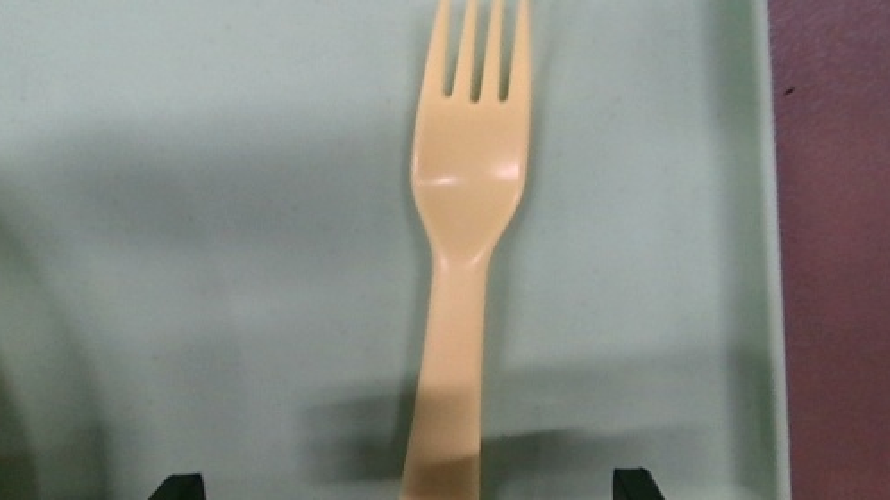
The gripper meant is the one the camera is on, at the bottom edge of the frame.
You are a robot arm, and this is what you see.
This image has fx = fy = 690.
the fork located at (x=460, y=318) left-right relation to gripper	right
